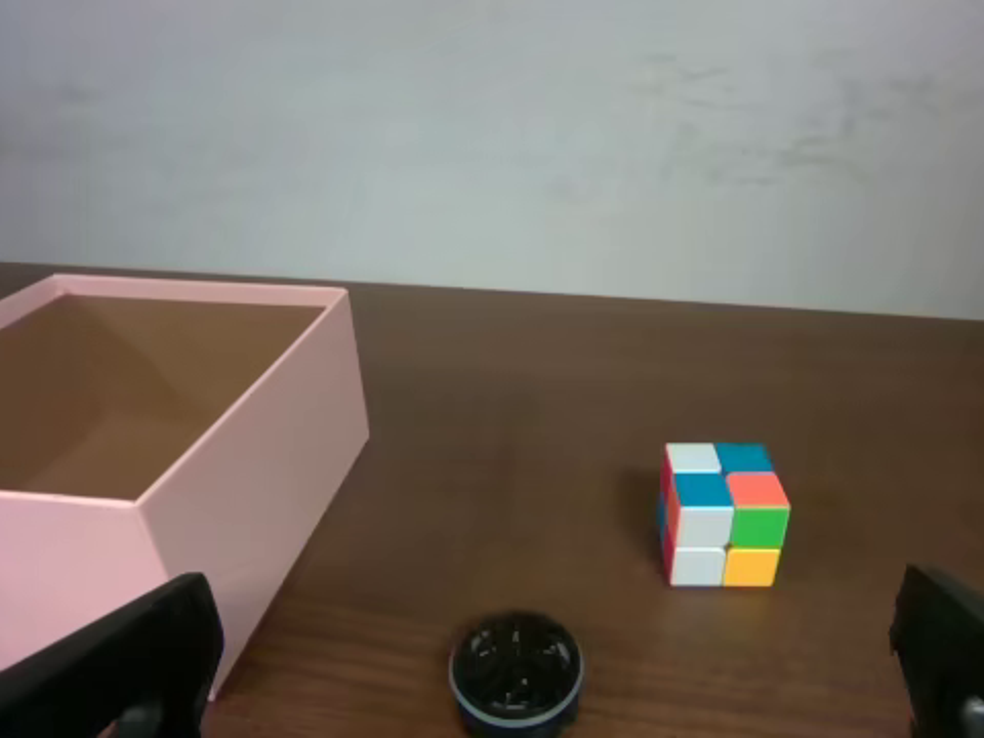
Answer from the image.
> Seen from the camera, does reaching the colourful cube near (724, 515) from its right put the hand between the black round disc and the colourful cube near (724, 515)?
No
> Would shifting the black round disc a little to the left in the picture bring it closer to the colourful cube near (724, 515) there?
No
